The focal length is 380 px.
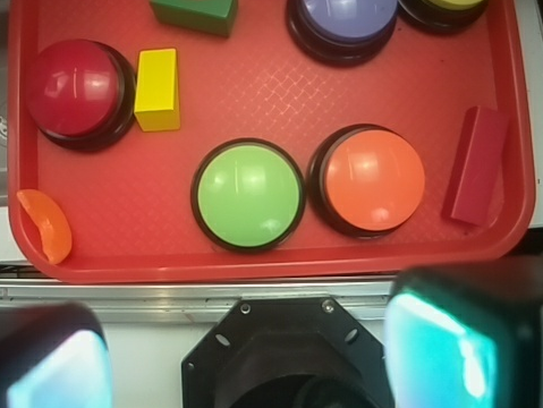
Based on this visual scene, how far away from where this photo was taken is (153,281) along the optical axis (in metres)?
0.290

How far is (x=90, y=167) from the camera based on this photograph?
292 millimetres

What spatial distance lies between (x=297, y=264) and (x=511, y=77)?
236mm

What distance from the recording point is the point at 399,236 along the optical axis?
0.309 metres

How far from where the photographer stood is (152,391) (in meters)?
0.292

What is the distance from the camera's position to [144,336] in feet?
0.960

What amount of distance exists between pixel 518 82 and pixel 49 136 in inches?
15.13

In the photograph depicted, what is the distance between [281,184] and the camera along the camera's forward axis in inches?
10.80

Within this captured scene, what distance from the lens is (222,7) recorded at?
27.7 cm

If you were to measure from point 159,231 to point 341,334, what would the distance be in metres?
0.159

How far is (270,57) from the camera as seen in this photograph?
299mm

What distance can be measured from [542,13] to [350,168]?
252 mm

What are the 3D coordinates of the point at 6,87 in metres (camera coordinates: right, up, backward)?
(-0.231, 0.101, -0.300)

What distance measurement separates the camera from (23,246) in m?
0.276

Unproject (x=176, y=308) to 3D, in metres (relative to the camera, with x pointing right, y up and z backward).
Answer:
(-0.074, -0.082, -0.290)

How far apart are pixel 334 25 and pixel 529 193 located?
0.687 feet

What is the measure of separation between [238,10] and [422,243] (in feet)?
0.798

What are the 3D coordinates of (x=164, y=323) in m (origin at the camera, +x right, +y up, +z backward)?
(-0.084, -0.095, -0.292)
